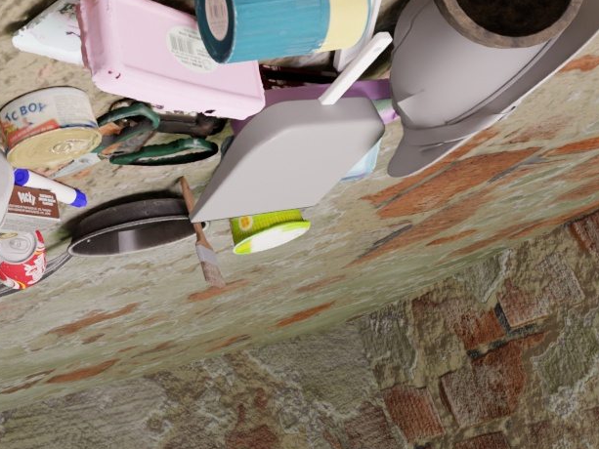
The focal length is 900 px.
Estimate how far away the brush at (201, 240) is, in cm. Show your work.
Edges: (181, 176), (217, 287)
Actual span parallel to the image plane ≈ 14.0 cm
Span in the image = √((217 - 181)² + (287 - 176)²) = 117 px
Depth = focal length × actual span / span in the image = 900 × 14.0 / 117 = 107.7 cm
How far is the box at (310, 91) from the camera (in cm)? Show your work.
Edges: (231, 122), (392, 121)
Actual span parallel to the image plane ≈ 16.7 cm
Span in the image = √((392 - 231)² + (122 - 121)²) = 161 px
Depth = focal length × actual span / span in the image = 900 × 16.7 / 161 = 93.4 cm
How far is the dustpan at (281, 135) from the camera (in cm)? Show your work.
Edges: (191, 221), (390, 37)
Actual span parallel to the image plane ≈ 25.7 cm
Span in the image = √((390 - 191)² + (221 - 37)²) = 271 px
Depth = focal length × actual span / span in the image = 900 × 25.7 / 271 = 85.4 cm
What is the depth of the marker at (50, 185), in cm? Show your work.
Edges: (13, 174), (87, 202)
Actual span parallel to the image plane ≈ 8.6 cm
Span in the image = √((87 - 13)² + (202 - 174)²) = 79 px
Depth = focal length × actual span / span in the image = 900 × 8.6 / 79 = 98.0 cm
